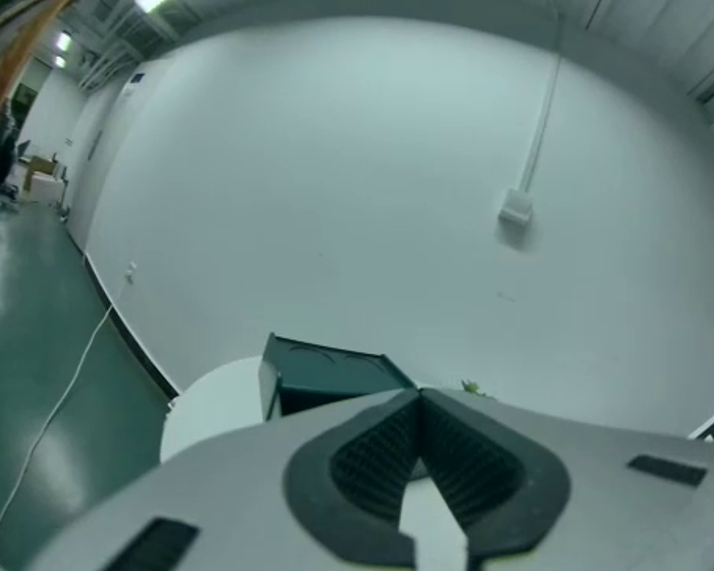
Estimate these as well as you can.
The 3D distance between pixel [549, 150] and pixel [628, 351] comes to 72.6 cm.
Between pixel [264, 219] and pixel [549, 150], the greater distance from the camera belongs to pixel [264, 219].
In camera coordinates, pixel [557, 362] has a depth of 51.8 cm.
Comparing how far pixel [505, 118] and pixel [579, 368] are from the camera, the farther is pixel [505, 118].
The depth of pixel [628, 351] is 42.9 cm.
